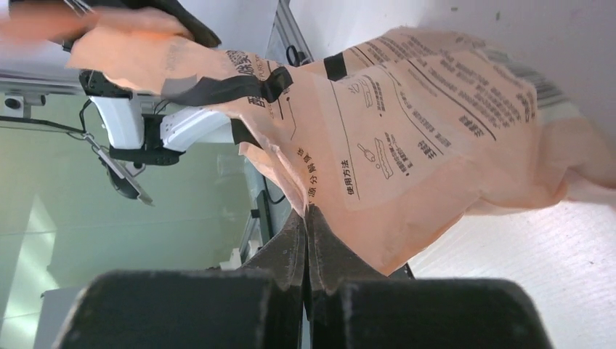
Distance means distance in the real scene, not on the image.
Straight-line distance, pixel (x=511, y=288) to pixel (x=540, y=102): 0.24 m.
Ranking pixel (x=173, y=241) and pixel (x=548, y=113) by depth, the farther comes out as pixel (x=173, y=241).
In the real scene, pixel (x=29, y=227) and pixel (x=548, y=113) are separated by 1.90 m, point to point.
